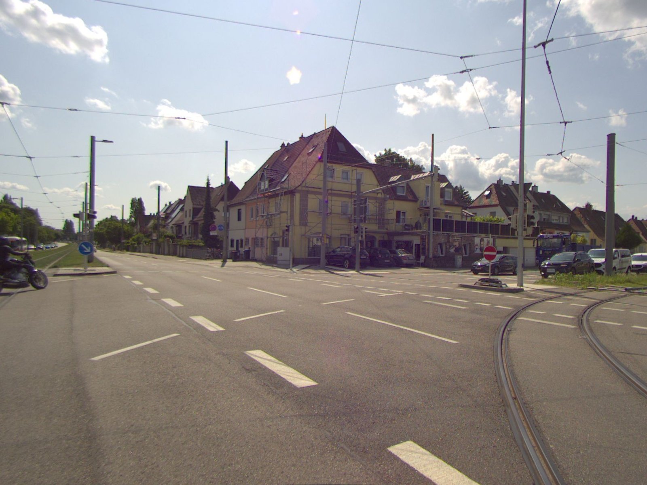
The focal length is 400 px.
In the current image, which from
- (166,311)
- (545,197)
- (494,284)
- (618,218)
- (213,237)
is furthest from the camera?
(618,218)

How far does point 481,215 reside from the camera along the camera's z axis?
4971 cm

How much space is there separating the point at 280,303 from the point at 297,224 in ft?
83.9

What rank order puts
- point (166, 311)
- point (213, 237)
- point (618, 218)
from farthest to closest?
point (618, 218) > point (213, 237) > point (166, 311)

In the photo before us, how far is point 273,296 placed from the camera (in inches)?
394

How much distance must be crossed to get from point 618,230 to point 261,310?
82.8 metres

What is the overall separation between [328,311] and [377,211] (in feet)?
104

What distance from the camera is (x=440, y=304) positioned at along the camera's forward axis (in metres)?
9.91

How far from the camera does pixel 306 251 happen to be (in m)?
37.4

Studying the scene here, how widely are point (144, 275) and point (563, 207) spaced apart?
69811 mm

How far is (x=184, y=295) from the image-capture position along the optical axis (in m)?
9.84

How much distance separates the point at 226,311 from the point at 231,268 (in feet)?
45.0

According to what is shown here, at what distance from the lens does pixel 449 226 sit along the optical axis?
3667 centimetres

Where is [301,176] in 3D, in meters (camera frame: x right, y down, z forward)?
(-1.89, -5.49, 34.64)

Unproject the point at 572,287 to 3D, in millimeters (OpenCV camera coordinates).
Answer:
(10023, 1765, 15795)

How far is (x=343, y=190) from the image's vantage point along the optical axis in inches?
1450

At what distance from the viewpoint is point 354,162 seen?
3745 centimetres

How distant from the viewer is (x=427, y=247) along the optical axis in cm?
3467

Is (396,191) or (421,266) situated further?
(396,191)

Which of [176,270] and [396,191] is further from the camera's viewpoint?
[396,191]

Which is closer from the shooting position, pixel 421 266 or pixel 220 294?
pixel 220 294

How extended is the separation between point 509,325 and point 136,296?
8316 millimetres

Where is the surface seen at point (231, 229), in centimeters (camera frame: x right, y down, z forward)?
(-1094, -144, 4794)
